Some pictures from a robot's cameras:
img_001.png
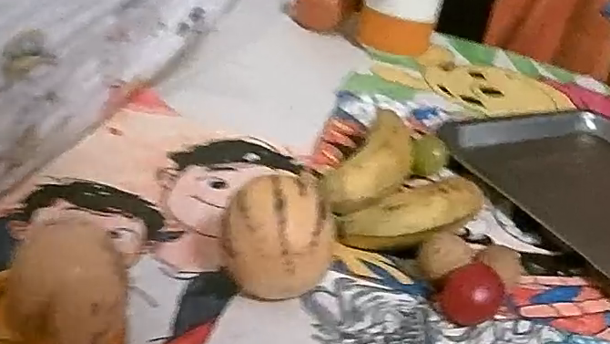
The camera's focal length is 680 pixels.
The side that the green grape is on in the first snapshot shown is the right.
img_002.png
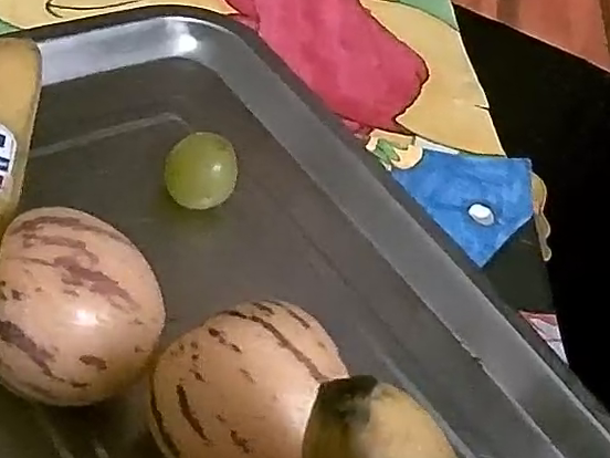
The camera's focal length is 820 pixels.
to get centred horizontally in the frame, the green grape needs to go right.
